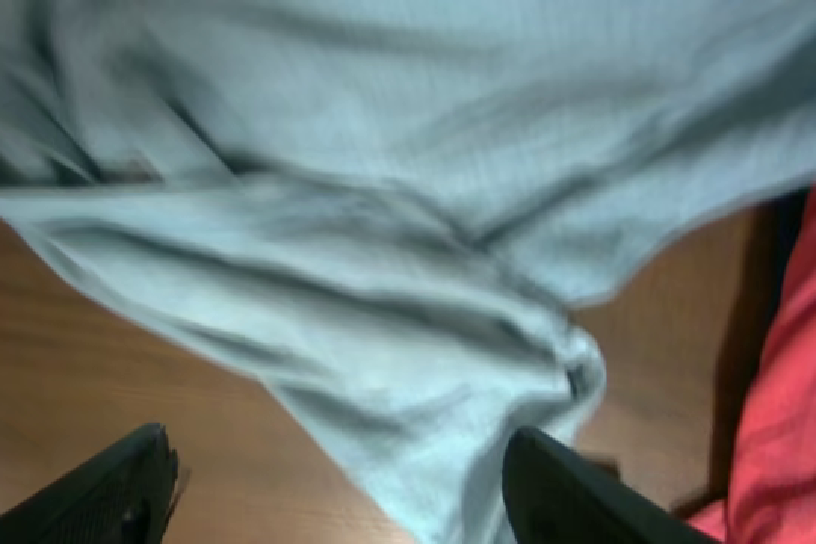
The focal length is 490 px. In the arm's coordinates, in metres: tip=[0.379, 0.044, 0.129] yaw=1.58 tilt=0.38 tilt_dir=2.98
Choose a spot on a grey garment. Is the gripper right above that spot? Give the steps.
Grey garment: at (336, 182)
Where the gripper would land: (319, 328)
Offset right in the picture ≈ 0.008 m
Offset up in the picture ≈ 0.069 m
Picture right, in the arm's axes = (cos(yaw), sin(yaw)) = (cos(1.58), sin(1.58)) = (-0.009, 1.000)
Picture up, in the arm's axes = (-sin(yaw), cos(yaw)) = (-1.000, -0.009)
Move = offset right × picture right + offset up × picture up = 0.008 × (-0.009, 1.000) + 0.069 × (-1.000, -0.009) = (-0.069, 0.007) m
Target = tip + move = (0.379, 0.044) + (-0.069, 0.007) = (0.310, 0.051) m
Length of the move = √((-0.069)² + 0.007²) = 0.069 m
Lined up (within 0.02 m)? 0.069 ≥ 0.02, so no
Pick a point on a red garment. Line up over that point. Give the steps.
Red garment: at (769, 513)
Where the gripper would land: (319, 328)
Offset right in the picture ≈ 0.210 m
Offset up in the picture ≈ -0.085 m
Picture right, in the arm's axes = (cos(yaw), sin(yaw)) = (cos(1.58), sin(1.58)) = (-0.009, 1.000)
Picture up, in the arm's axes = (-sin(yaw), cos(yaw)) = (-1.000, -0.009)
Move = offset right × picture right + offset up × picture up = 0.210 × (-0.009, 1.000) + (-0.085) × (-1.000, -0.009) = (0.083, 0.211) m
Target = tip + move = (0.379, 0.044) + (0.083, 0.211) = (0.462, 0.255) m
Length of the move = √(0.083² + 0.211²) = 0.227 m
Lined up already (within 0.02 m)? 0.227 ≥ 0.02, so no
